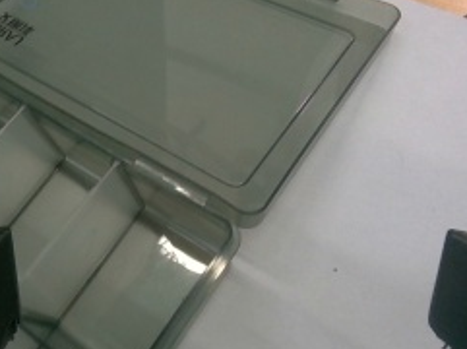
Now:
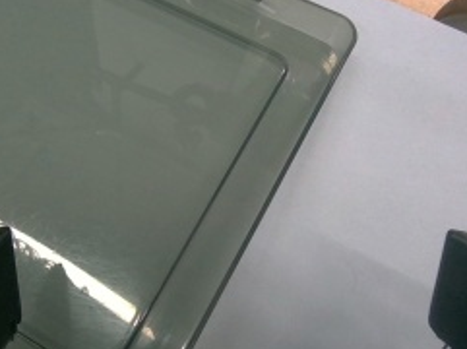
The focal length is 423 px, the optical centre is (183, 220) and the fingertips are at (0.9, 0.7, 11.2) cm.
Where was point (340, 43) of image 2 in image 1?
[388, 23]
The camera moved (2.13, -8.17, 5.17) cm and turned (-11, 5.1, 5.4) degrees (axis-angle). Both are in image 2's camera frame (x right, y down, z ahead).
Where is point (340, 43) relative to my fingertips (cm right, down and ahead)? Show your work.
Same point in image 1: (388, 23)
Lens distortion: small
Corrected for the turn = (388, 23) rotated by (11, -5.1, -5.4) degrees = (340, -96)
Disparity in y = -96 − 43 = -139 px
Pixels from centre = -96 − 220 = -316 px
Depth = (focal length × move down − pixels from centre × move ahead) / disparity = (423 × (-8.17) − (-316) × 5.17) / (-139) = (-3455.91 − (-1633.72)) / (-139) = -1822.19 / (-139) = 13.1 cm
Right of the camera = (x − centre x) × depth / focal length = (340 − 183) × 13.1 / 423 = 4.9 cm
Down from the camera = (y − centre y) × depth / focal length = (43 − 220) × 13.1 / 423 = -5.5 cm
Offset = (right, down, depth) − fingertips = (4.9, -5.5, 13.1) − (0.9, 0.7, 11.2) = (4.0, -6.2, 1.9) cm
Would closing now pinch that exact spot? no
